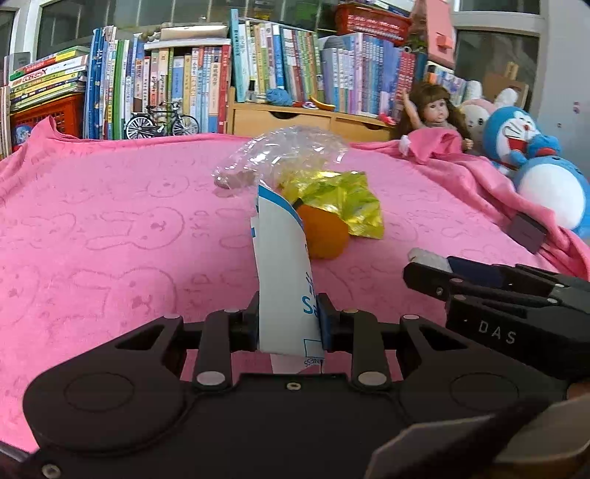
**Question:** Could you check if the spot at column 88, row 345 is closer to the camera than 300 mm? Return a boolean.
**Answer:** true

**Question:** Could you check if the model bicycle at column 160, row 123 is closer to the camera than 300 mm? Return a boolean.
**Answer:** false

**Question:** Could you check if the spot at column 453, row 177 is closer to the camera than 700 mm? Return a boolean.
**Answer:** true

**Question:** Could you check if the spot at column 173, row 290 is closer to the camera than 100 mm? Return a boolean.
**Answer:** false

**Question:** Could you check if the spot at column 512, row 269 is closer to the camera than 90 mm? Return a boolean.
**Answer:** false

